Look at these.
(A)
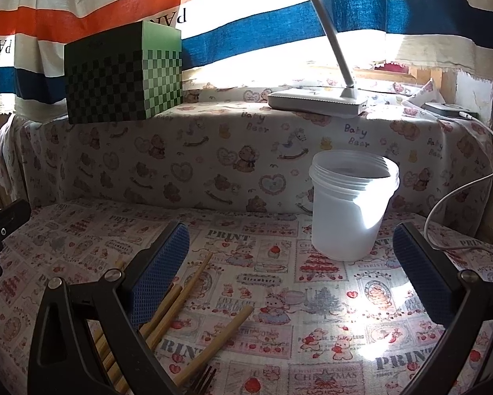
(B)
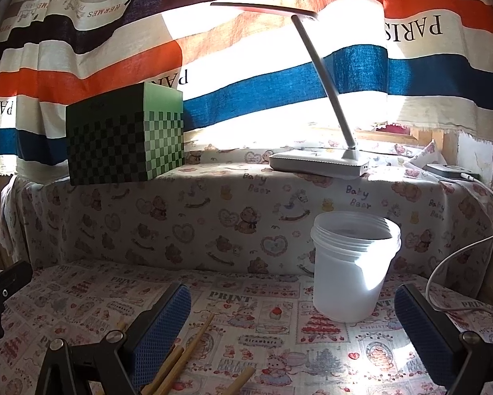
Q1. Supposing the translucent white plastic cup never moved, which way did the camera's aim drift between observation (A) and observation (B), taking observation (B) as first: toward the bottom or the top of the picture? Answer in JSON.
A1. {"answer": "the bottom"}

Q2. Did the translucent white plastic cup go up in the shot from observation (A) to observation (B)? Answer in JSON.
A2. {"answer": "no"}

